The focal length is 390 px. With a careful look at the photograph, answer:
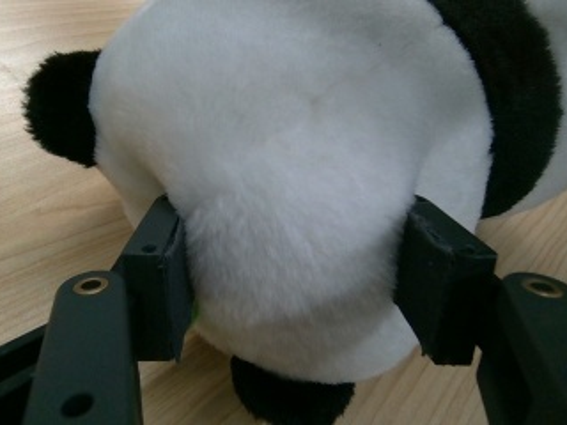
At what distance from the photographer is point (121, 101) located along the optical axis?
0.10 m

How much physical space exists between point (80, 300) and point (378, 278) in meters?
0.06

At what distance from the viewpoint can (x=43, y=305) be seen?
0.13 m

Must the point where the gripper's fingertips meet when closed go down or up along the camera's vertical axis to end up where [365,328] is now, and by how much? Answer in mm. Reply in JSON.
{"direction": "down", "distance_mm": 23}

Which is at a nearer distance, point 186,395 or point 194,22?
point 194,22

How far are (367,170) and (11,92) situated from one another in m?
0.18

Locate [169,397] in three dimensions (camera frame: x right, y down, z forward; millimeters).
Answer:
(-38, 62, 125)

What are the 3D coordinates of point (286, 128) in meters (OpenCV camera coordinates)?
(0.000, -0.020, 0.094)

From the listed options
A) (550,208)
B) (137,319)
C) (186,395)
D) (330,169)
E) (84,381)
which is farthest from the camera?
(550,208)

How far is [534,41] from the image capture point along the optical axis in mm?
116

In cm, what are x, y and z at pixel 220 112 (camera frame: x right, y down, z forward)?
(-1.5, -2.4, 9.3)

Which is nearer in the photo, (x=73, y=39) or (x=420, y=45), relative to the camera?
(x=420, y=45)

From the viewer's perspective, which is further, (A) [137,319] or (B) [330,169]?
(B) [330,169]

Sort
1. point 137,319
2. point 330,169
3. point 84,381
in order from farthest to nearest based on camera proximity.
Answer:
point 330,169, point 137,319, point 84,381

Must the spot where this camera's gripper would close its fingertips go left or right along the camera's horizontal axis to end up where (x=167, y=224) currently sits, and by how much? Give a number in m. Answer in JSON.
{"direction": "left", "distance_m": 0.025}

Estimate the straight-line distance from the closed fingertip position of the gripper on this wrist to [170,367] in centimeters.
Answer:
6.3

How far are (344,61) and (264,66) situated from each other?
20 mm

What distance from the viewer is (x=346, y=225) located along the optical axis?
0.305ft

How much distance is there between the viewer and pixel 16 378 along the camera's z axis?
0.211 ft

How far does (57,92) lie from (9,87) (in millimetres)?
105

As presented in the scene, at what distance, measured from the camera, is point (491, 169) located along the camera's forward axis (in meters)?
0.13

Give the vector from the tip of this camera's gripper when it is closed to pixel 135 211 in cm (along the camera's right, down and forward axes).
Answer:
(-4.6, -0.8, 0.4)

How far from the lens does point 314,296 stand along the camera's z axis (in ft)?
0.31

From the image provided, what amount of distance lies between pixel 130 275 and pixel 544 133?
128 mm

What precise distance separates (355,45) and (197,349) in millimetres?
112

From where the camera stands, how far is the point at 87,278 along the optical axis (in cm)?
6.9

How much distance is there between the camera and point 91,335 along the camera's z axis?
0.06 meters
